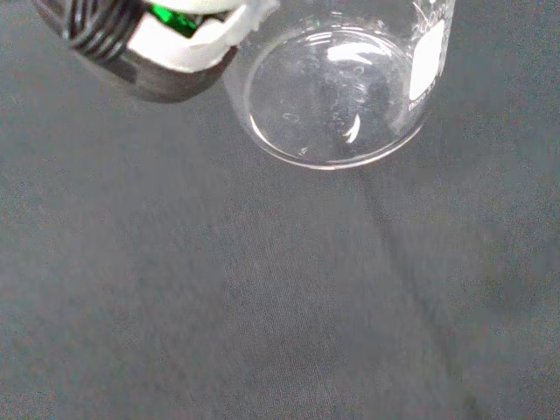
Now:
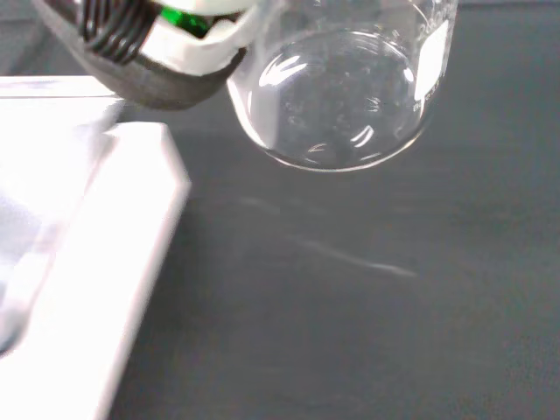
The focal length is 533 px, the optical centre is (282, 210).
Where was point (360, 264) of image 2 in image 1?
out of view
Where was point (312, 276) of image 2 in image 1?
out of view
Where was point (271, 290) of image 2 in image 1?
out of view
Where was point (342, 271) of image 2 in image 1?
out of view
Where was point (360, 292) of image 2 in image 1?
out of view
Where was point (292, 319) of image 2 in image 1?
out of view
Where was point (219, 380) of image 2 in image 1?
out of view
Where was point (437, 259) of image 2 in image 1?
out of view
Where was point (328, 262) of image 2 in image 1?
out of view
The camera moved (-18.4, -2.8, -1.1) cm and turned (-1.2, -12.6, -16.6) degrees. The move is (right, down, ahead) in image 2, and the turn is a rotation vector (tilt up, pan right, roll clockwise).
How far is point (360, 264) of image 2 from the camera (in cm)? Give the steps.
Match in image 1: out of view, so can't triangulate
Depth ≈ 28.0 cm
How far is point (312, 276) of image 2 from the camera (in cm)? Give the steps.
Match in image 1: out of view, so can't triangulate
Depth ≈ 27.9 cm
